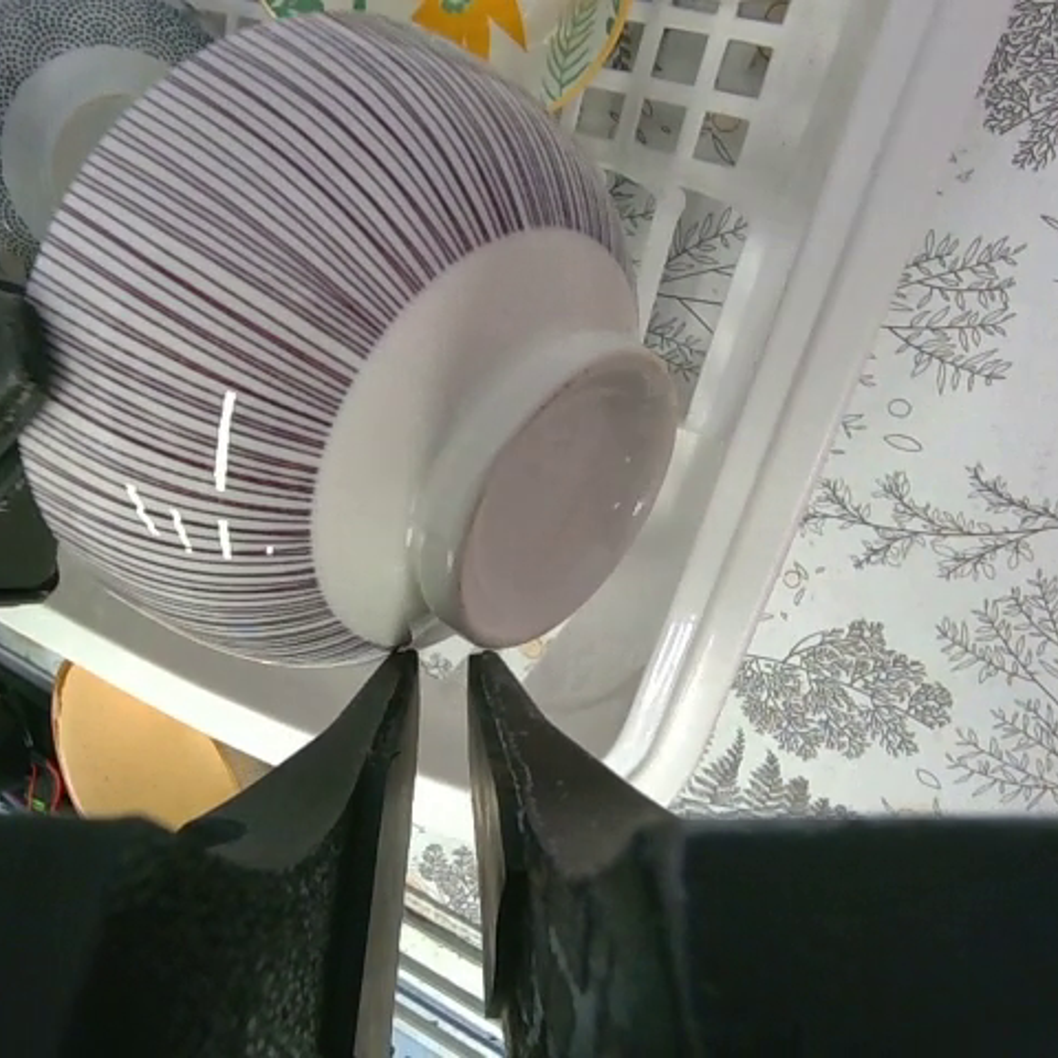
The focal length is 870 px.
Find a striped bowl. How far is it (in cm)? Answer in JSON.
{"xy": [362, 413], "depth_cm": 11.1}
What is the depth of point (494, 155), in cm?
11.4
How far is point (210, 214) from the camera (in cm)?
10.6
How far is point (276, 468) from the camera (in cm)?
11.3
